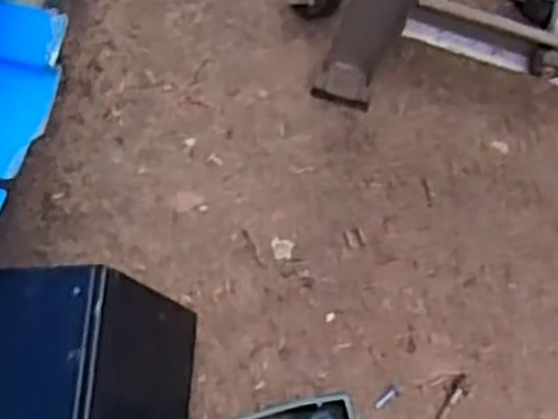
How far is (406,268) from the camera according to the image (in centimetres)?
49.3

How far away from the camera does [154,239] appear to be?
482 millimetres

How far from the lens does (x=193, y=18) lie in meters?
0.54

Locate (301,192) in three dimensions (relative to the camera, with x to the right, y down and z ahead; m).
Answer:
(0.013, -0.010, 0.502)

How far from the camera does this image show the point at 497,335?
482 millimetres

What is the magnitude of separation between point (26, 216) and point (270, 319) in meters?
0.14

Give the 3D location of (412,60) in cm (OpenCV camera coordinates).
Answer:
(8.2, -9.2, 53.8)

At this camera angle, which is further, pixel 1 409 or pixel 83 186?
pixel 83 186

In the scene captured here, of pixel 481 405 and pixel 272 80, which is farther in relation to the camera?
pixel 272 80

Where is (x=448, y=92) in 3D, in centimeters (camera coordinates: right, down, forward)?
(10.2, -7.1, 53.1)

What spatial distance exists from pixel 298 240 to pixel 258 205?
3.1 centimetres

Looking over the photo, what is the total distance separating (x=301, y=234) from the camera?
0.49m

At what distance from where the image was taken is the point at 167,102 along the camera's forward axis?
20.33 inches

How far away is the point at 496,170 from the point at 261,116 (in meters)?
0.14

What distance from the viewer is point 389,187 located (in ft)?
1.66

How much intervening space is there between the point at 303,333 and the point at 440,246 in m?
0.09

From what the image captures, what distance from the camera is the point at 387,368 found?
0.47 meters

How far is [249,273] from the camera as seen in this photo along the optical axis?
1.578 ft

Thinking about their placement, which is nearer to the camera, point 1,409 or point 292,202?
point 1,409

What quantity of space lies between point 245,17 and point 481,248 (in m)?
0.20

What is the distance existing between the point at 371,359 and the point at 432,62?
18.9 centimetres

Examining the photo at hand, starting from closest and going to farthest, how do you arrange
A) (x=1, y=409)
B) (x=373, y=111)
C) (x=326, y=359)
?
(x=1, y=409) → (x=326, y=359) → (x=373, y=111)

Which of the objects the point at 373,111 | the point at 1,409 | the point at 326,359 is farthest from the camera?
the point at 373,111
